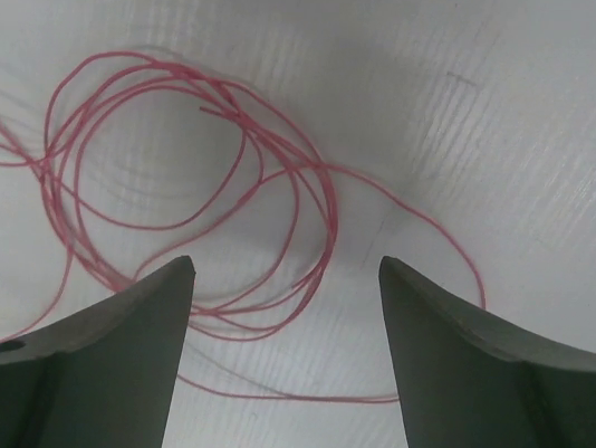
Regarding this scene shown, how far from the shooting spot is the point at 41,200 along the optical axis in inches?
6.68

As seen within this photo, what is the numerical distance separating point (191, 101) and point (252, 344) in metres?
0.106

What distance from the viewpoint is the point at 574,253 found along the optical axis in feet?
0.554

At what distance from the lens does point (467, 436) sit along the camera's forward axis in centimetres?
8.0

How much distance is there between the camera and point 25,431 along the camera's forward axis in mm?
58

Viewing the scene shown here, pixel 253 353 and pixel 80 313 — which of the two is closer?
pixel 80 313

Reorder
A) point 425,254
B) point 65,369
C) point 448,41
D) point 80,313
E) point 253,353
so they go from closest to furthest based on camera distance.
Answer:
point 65,369 < point 80,313 < point 448,41 < point 425,254 < point 253,353

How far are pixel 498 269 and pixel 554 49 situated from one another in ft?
0.267

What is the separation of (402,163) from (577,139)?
61 mm

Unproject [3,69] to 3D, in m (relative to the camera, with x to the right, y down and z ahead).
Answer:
(-0.106, -0.055, 0.151)

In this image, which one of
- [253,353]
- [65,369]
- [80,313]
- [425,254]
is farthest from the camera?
[253,353]

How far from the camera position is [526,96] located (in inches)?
5.85

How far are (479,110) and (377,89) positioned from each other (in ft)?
0.119

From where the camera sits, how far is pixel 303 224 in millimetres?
169

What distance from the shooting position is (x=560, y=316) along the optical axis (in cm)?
18.0

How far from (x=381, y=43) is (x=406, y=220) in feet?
0.212

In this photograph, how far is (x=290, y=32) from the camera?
144mm

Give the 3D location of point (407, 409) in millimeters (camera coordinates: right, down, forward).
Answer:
(30, 50, 119)

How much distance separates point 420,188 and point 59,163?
0.452 feet

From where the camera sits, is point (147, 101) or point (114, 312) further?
point (147, 101)

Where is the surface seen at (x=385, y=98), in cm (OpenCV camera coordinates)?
(3.1, -4.4, 15.1)

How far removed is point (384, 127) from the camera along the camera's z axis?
0.154 metres

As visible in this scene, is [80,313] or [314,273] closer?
[80,313]
